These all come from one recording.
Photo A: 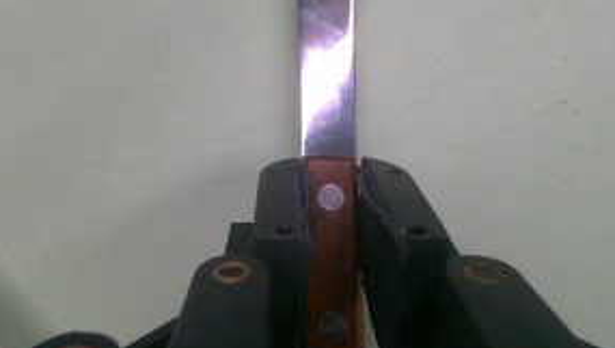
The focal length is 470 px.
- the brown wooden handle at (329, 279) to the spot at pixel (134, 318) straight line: 49 mm
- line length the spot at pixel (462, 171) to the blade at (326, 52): 49 mm
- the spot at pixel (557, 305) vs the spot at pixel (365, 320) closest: The spot at pixel (365, 320)
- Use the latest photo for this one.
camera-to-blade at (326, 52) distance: 104 mm
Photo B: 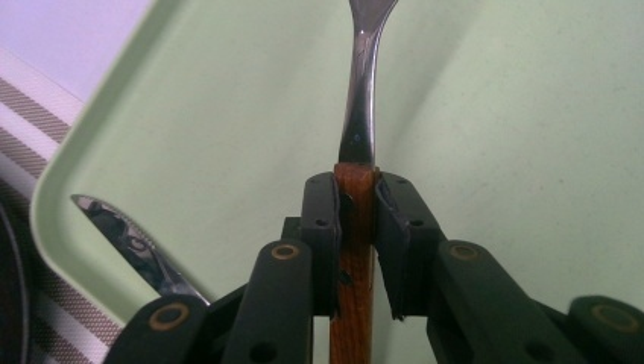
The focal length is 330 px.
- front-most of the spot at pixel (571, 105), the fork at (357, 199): The fork at (357, 199)
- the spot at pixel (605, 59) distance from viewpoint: 138 mm
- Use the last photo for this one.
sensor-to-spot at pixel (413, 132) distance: 147 mm
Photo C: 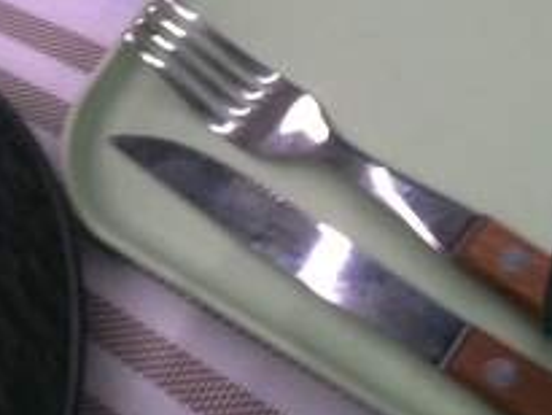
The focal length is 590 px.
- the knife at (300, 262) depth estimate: 153 mm
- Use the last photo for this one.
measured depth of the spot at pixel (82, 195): 156 mm
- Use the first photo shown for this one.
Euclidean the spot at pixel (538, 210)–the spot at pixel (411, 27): 60 mm
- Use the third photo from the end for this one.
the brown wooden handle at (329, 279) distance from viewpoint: 91 mm
